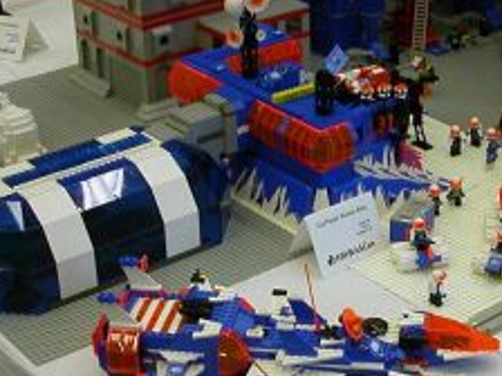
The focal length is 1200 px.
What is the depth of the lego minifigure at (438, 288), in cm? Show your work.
Edge pixels: (439, 269), (437, 307)
Physical span ~ 4.4 cm
Span in pixels = sqrt((439 - 437)**2 + (307 - 269)**2) = 38 px
Depth = focal length * physical span / span in pixels = 1200 * 4.4 / 38 = 138.9 cm
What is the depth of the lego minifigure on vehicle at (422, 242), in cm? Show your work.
Edge pixels: (391, 256), (446, 256)
Physical span ~ 6.7 cm
Span in pixels = 446 - 391 = 55 px
Depth = focal length * physical span / span in pixels = 1200 * 6.7 / 55 = 146.2 cm
